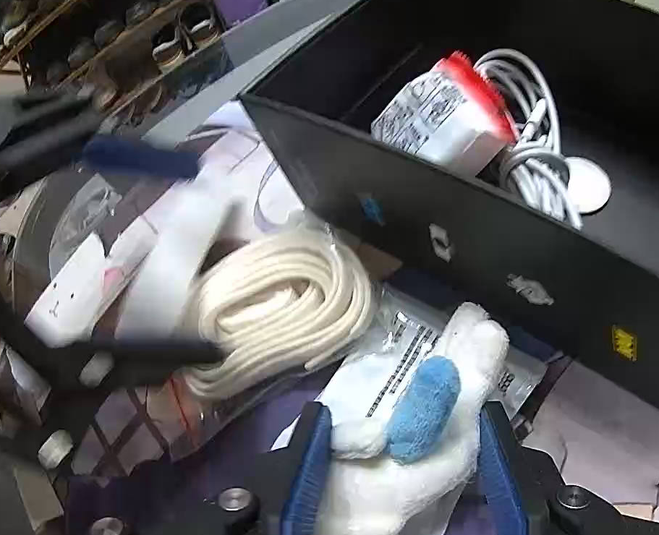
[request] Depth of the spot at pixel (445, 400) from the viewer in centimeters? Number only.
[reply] 10.1
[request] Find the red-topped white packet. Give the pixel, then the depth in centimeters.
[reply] (441, 117), 14.9 cm
